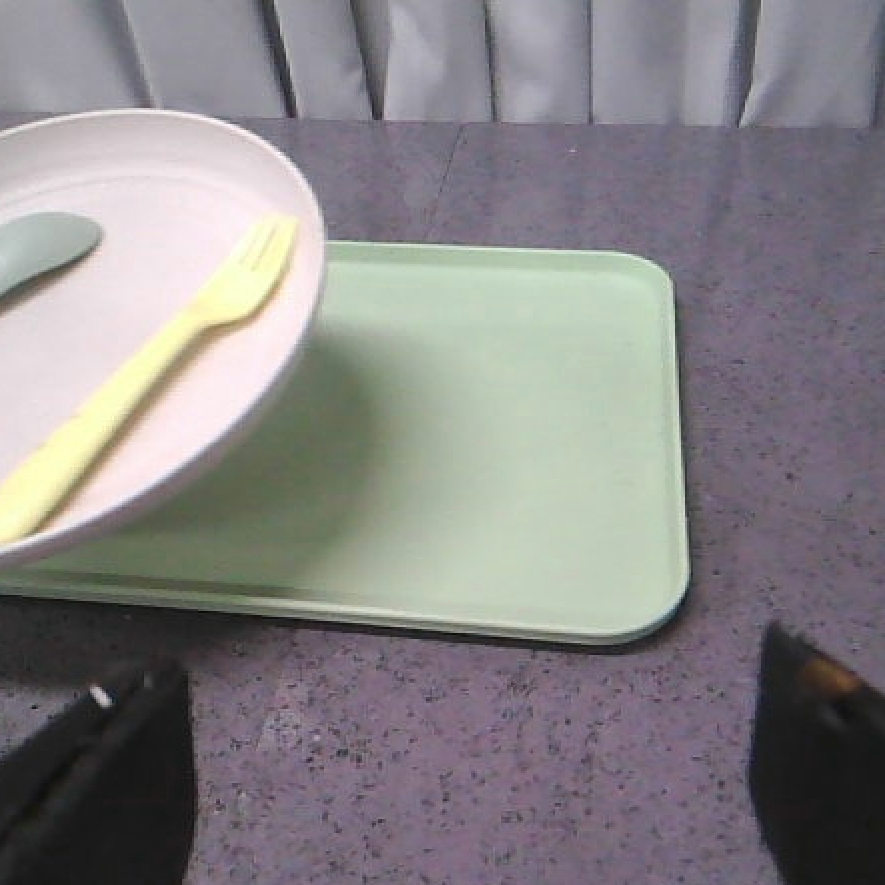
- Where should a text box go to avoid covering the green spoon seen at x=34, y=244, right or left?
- Right
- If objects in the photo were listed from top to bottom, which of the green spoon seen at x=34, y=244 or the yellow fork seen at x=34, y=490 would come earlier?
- The green spoon
